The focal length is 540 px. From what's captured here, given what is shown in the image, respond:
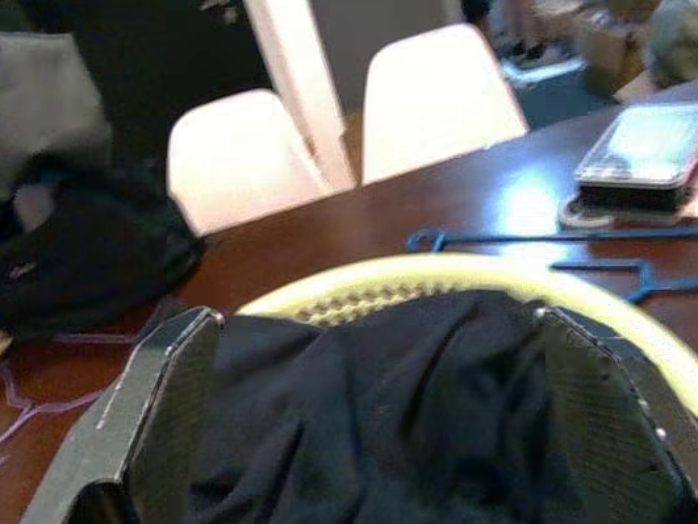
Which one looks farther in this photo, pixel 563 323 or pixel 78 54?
pixel 78 54

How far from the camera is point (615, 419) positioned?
8.1cm

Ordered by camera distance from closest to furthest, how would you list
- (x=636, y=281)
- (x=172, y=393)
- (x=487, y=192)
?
(x=172, y=393)
(x=636, y=281)
(x=487, y=192)

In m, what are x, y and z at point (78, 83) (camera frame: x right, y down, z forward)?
(-0.237, -0.156, 0.457)

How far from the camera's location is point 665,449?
0.230 feet

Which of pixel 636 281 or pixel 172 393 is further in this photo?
pixel 636 281

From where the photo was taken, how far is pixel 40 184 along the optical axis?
19.60 inches

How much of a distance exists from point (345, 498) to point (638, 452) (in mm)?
136

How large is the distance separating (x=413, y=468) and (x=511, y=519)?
4.1 cm

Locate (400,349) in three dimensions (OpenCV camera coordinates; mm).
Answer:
(25, 44, 268)

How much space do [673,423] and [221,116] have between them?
43.06 inches

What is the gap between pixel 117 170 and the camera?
0.535 m

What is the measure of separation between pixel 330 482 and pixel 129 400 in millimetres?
140

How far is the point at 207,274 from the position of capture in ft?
2.153

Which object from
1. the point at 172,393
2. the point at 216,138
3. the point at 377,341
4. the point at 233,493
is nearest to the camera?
the point at 172,393

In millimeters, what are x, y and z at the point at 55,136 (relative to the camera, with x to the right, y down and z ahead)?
(-257, -110, 457)

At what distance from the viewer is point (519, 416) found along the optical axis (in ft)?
0.786

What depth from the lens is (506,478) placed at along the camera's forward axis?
215 millimetres

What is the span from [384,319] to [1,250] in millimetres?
432

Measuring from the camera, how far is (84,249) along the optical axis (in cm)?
55.1

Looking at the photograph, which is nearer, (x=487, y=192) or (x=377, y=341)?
(x=377, y=341)

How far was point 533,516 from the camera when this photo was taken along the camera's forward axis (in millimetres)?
209

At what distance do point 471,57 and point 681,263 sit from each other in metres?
0.864
